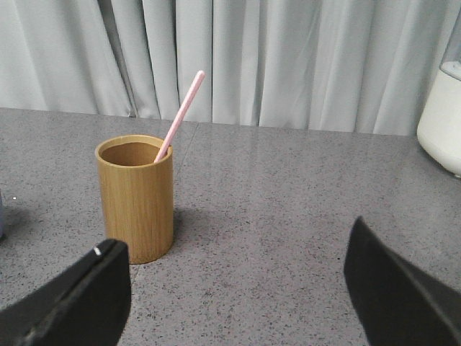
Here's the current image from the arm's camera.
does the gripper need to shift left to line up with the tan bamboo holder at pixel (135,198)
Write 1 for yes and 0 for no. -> 1
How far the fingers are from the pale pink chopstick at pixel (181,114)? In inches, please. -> 11.2 inches
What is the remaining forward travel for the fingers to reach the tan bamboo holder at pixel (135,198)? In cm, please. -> 24.1 centimetres
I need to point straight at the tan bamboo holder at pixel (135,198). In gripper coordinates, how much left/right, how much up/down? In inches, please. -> 4.0 inches to the left and 3.7 inches down
